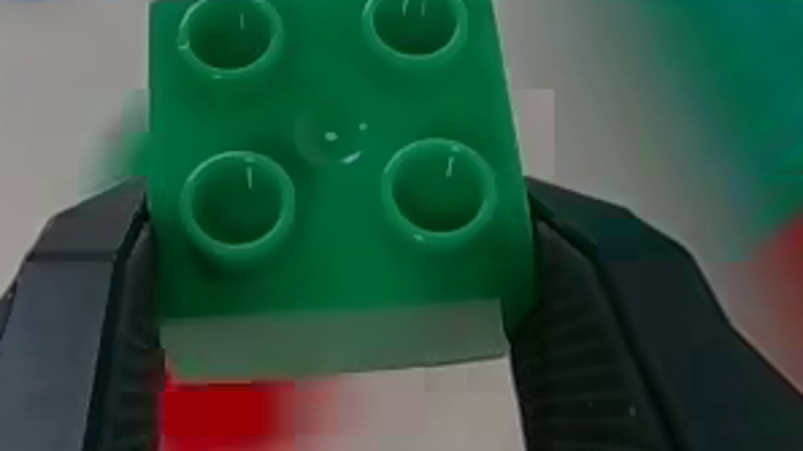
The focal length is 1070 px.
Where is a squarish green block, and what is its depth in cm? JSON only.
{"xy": [342, 163], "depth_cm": 9.3}
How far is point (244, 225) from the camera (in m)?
0.09
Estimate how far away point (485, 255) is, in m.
0.09
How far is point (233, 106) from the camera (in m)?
0.10
